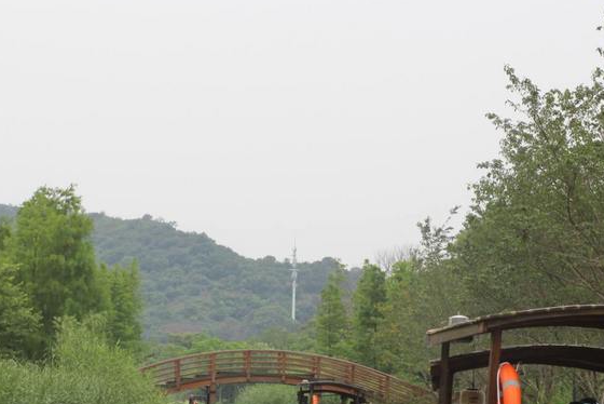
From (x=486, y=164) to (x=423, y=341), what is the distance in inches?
551

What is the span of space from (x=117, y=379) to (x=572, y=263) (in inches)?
541

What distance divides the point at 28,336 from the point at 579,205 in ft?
95.6

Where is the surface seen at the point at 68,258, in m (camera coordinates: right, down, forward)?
(-10.59, 2.56, 63.13)

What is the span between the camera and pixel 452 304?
4786 cm

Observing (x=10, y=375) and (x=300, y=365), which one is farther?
(x=300, y=365)

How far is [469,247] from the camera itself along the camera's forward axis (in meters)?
40.9

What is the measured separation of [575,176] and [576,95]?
3027 millimetres

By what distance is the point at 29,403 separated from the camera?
101 feet

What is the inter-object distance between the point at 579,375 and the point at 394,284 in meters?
36.9

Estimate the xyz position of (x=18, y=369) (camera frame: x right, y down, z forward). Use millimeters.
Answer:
(-6212, 3675, 30391)

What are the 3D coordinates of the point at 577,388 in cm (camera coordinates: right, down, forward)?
(742, 502, 3782)

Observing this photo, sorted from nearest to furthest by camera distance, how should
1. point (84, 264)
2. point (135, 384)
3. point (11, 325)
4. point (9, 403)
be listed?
point (9, 403) < point (135, 384) < point (11, 325) < point (84, 264)

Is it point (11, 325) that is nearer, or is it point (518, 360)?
point (518, 360)

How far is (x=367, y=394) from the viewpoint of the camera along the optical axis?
187ft

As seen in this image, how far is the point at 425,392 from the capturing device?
57569 millimetres

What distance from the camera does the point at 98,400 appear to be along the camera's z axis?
34.6m

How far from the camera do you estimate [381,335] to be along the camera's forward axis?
2683 inches

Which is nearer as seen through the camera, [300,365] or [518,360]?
[518,360]

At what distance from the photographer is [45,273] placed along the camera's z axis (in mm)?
62248

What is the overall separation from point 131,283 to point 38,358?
71.3 feet

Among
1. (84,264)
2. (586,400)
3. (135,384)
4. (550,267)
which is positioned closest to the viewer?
(586,400)

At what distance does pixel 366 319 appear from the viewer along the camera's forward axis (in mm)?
76088
